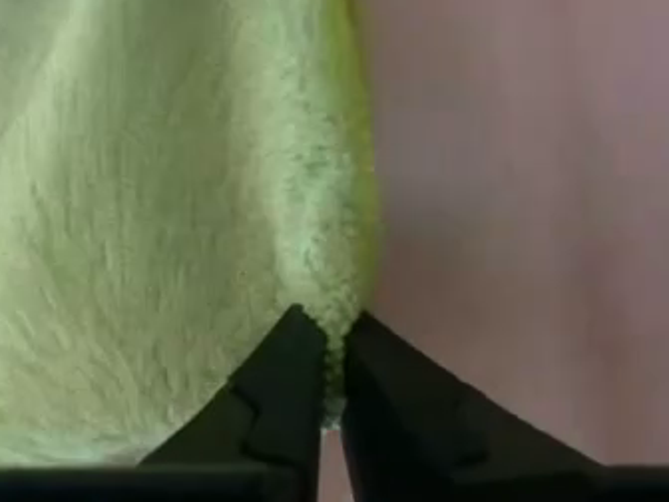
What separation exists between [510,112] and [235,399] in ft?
0.252

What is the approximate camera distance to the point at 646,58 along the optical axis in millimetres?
120

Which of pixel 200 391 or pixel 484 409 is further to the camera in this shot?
pixel 200 391

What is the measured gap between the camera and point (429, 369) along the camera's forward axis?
82 millimetres

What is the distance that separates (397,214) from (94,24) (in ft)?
0.223

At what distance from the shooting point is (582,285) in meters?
0.118

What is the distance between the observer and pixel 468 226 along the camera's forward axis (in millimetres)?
119

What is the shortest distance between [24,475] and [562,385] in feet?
0.330

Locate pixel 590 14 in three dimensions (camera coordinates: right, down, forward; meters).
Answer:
(0.046, -0.043, 0.121)

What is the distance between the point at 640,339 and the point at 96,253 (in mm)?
98

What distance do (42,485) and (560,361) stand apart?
0.100 metres

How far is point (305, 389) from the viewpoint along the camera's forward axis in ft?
0.248

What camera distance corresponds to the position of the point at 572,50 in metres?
0.120

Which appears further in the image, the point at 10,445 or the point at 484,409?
the point at 10,445

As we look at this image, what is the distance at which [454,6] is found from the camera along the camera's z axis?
0.122 m

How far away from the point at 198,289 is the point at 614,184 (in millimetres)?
77

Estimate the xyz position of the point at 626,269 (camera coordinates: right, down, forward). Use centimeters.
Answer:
(5.0, 0.3, 11.8)

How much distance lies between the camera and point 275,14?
0.384 ft

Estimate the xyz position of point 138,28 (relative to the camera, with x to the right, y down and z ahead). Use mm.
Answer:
(-38, -42, 118)

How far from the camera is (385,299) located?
119 mm
